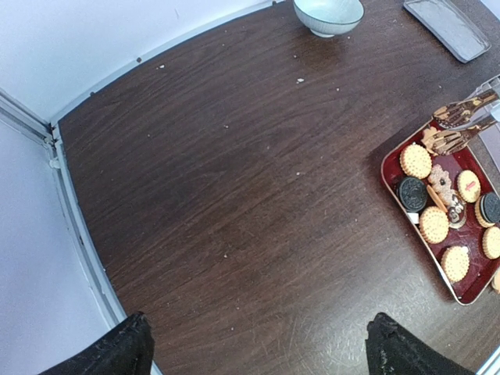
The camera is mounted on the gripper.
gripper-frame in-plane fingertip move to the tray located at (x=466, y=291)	Right: 0.292 m; down: 0.148 m
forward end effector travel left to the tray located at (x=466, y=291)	0.133 m
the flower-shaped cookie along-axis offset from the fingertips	0.222 m
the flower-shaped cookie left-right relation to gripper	Right
